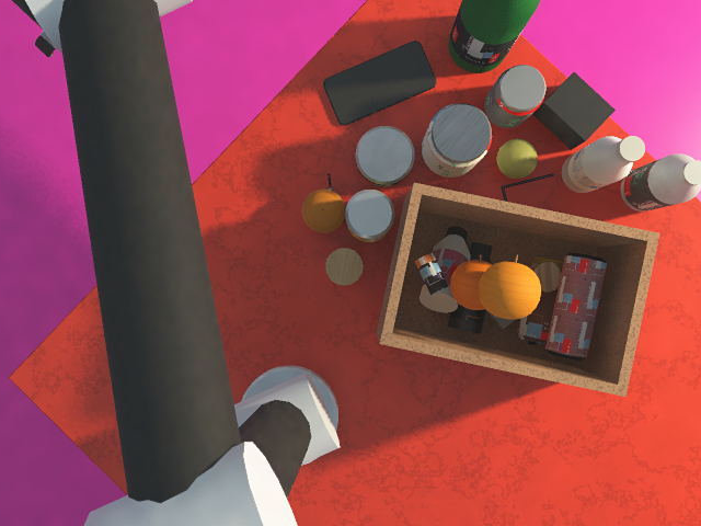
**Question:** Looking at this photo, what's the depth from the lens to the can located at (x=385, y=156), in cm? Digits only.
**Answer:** 122.5

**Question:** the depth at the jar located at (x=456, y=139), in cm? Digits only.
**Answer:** 111.8

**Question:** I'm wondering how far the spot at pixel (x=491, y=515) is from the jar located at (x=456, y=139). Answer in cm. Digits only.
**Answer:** 54.8

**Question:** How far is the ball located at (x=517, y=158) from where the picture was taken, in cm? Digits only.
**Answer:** 120.2

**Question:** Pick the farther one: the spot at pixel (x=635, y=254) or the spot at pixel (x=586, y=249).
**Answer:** spot at pixel (x=586, y=249)

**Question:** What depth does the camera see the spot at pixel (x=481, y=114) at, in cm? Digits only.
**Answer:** 111.8

